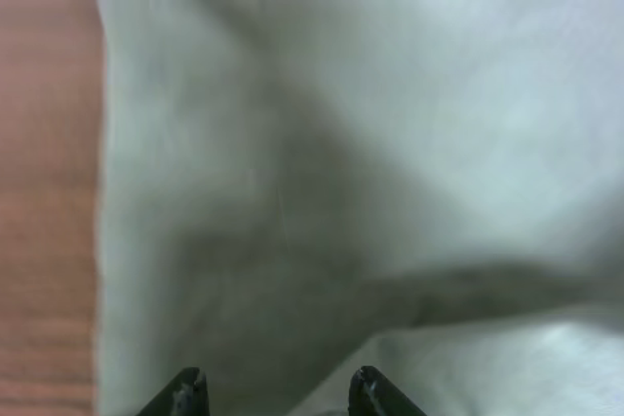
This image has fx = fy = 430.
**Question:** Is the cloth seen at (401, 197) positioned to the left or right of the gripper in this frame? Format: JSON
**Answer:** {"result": "right"}

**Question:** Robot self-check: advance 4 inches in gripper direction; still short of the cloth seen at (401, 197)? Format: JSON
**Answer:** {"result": false}

